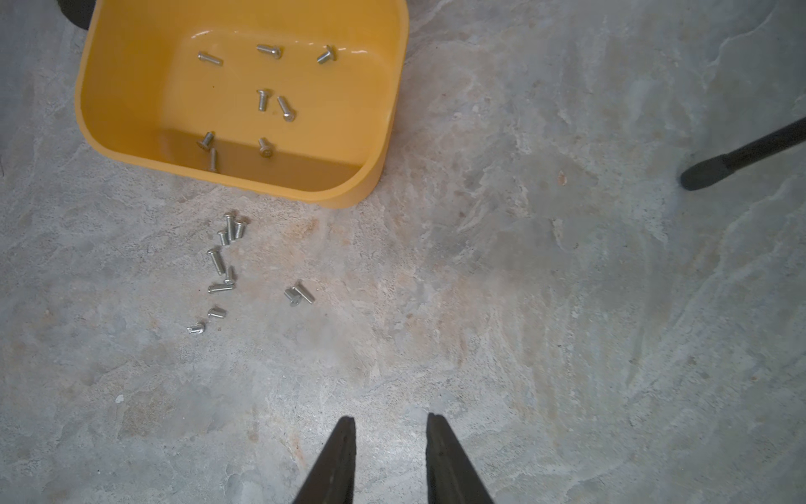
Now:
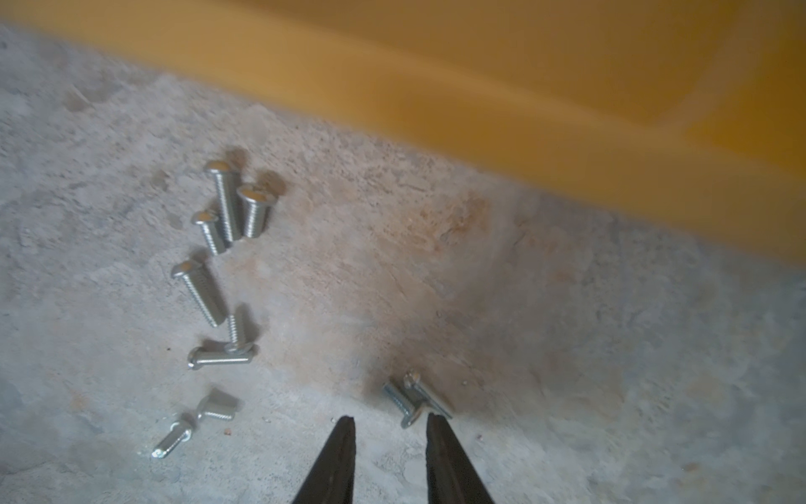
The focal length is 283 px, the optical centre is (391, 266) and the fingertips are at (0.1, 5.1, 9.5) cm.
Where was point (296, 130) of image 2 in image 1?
[256, 202]
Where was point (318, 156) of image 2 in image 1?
[262, 209]
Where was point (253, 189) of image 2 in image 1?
[239, 221]
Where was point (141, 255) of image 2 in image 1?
[195, 251]
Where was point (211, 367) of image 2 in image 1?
[216, 296]
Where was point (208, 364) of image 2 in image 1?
[215, 291]
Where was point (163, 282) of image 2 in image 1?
[202, 260]
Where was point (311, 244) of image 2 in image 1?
[259, 240]
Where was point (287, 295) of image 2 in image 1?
[249, 260]
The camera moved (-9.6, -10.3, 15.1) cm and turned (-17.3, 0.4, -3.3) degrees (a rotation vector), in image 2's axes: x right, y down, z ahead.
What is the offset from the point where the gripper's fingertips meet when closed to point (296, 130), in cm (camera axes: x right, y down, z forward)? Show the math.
Same point in image 1: (256, 202)
Lens distortion: small
With the camera's turn undone = (256, 202) rotated by (17.3, -0.4, 3.3) degrees = (243, 93)
Shift in x = 243 - 296 = -53 px
Pixels from centre = 243 - 391 = -148 px
Depth = (focal length * move right - pixels from centre * move ahead) / shift = (283 * (-9.6) - (-148) * 15.1) / (-53) = (-2716.8 - (-2234.8)) / (-53) = -482 / (-53) = 9.1 cm
Right of the camera ~ -3.0 cm
Down from the camera ~ -4.1 cm
Offset = (right, down, depth) - fingertips = (-3.0, -4.1, 9.1) - (0.1, 5.1, 9.5) = (-3.1, -9.2, -0.4) cm
Between the fingers? no
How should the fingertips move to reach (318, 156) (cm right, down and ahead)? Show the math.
Same point in image 1: (262, 209)
Lens distortion: small
With the camera's turn undone = (262, 209) rotated by (17.3, -0.4, 3.3) degrees = (250, 102)
Shift in x = 250 - 318 = -68 px
Pixels from centre = 250 - 391 = -141 px
Depth = (focal length * move right - pixels from centre * move ahead) / shift = (283 * (-9.6) - (-141) * 15.1) / (-68) = (-2716.8 - (-2129.1)) / (-68) = -587.7 / (-68) = 8.6 cm
Right of the camera ~ -2.2 cm
Down from the camera ~ -3.2 cm
Offset = (right, down, depth) - fingertips = (-2.2, -3.2, 8.6) - (0.1, 5.1, 9.5) = (-2.3, -8.3, -0.9) cm
Between the fingers? no
